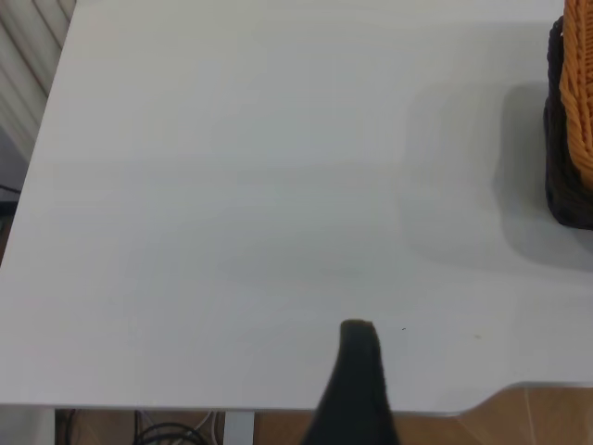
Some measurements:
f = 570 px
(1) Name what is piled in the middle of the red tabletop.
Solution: The tabletop is white rather than red, and nothing is piled in its middle.
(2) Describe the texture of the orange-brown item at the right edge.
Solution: It has a woven, wicker-like texture.
(3) Point [105, 391] from the spot near [567, 185], distance (cm)?
Solution: Somewhere around 40.4cm.
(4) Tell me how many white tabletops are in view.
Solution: Just one.
(5) If you stretched a string from point [327, 168] straight to point [306, 165], how long would it be (cm)?
Solution: About 2.1cm apart.
(6) What distance separates the spot near [567, 185] from the camera (cm)?
Solution: It's roughly 44.6cm from the lens.
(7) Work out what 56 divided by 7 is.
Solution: It is 8.
